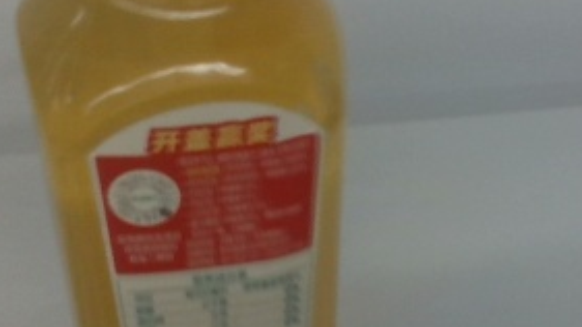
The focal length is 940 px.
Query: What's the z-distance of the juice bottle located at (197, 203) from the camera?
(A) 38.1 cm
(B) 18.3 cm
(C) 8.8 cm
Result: (B) 18.3 cm
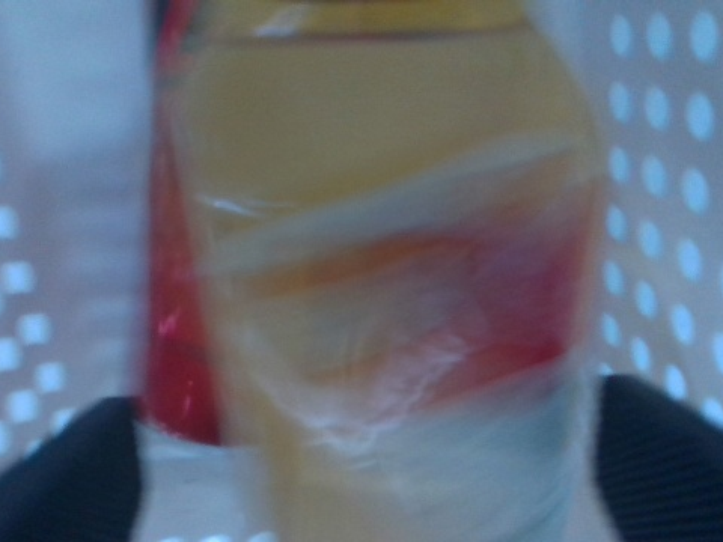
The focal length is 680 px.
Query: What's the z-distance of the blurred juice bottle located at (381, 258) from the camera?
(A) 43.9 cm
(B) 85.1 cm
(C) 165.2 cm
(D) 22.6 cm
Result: (D) 22.6 cm
